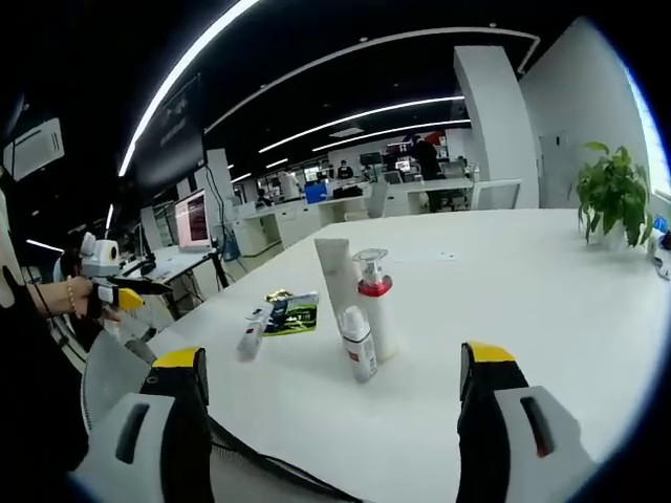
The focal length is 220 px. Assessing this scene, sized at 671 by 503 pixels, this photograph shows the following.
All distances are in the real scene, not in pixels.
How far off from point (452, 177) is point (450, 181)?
942 mm

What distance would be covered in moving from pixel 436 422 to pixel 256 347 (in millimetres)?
333

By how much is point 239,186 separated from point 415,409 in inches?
238.51

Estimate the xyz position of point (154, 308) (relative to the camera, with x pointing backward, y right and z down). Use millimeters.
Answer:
(-1387, -1504, 479)

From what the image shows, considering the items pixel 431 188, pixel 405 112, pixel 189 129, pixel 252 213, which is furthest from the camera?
pixel 405 112

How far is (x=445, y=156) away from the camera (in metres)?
5.09

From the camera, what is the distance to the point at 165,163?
25.17 inches

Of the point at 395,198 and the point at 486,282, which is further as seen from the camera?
the point at 395,198

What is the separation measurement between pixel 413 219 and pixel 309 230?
2.14m

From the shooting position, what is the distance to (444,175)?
3.44 m

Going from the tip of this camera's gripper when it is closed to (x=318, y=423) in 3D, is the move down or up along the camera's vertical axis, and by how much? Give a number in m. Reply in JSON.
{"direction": "down", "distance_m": 0.161}

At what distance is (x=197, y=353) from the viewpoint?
0.288ft

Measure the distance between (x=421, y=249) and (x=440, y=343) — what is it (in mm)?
416

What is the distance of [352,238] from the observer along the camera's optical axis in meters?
0.97

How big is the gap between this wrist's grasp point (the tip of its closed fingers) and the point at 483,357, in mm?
79

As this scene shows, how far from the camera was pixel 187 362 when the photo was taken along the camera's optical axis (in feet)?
0.26

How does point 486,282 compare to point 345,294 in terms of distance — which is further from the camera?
point 486,282

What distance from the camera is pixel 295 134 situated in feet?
16.15

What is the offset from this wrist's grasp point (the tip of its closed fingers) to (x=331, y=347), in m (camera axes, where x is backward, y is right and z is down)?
(-0.233, -0.012, 0.110)

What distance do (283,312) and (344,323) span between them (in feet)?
0.92

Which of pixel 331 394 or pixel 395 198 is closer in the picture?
pixel 331 394

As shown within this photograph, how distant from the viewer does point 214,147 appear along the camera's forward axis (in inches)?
171.02

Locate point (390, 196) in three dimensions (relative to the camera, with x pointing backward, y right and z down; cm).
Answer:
(-237.8, 65.1, -62.5)

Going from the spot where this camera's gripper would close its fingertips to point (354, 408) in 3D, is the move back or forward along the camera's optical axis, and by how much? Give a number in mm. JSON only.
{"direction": "forward", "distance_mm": 104}

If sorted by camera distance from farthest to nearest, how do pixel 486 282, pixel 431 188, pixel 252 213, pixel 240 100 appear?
1. pixel 252 213
2. pixel 240 100
3. pixel 431 188
4. pixel 486 282

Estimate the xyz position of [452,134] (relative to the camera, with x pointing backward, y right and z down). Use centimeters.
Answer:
(-487.8, 333.1, -326.7)

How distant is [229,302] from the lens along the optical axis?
624 millimetres
